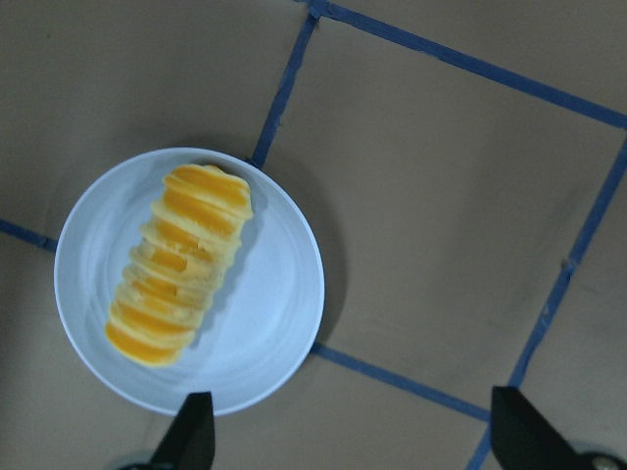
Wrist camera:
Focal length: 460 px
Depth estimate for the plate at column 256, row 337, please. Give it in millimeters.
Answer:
348 millimeters
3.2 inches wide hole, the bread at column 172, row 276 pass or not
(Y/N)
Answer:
Y
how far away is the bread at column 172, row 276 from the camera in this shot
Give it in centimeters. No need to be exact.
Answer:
30 centimeters
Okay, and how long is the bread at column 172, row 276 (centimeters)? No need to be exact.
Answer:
15 centimeters
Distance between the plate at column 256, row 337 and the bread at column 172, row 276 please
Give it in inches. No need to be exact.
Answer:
3 inches
